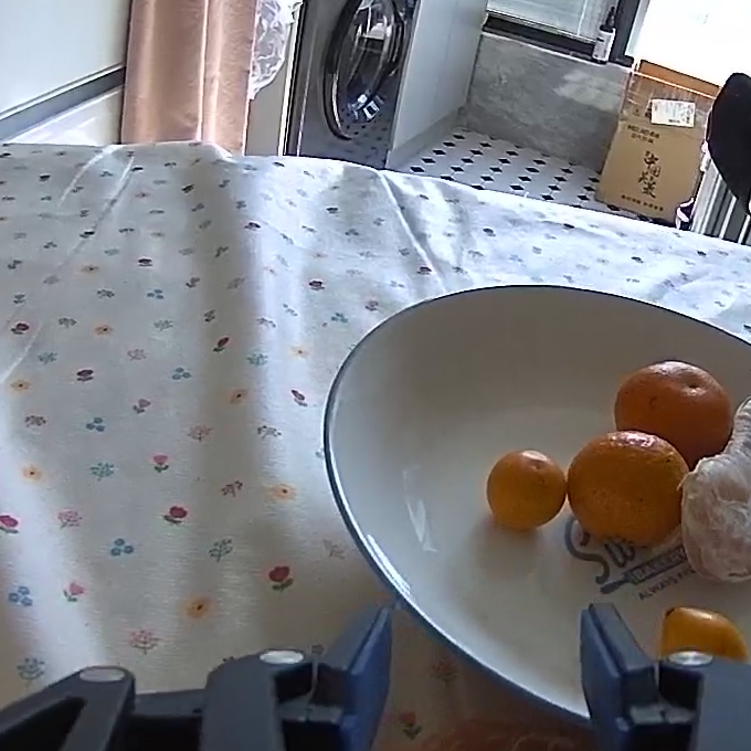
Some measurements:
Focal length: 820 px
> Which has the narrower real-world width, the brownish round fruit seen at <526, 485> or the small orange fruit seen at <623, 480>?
The brownish round fruit.
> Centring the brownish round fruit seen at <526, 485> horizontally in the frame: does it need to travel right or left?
Left.
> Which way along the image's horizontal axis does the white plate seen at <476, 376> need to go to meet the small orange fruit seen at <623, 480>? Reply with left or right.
Right.
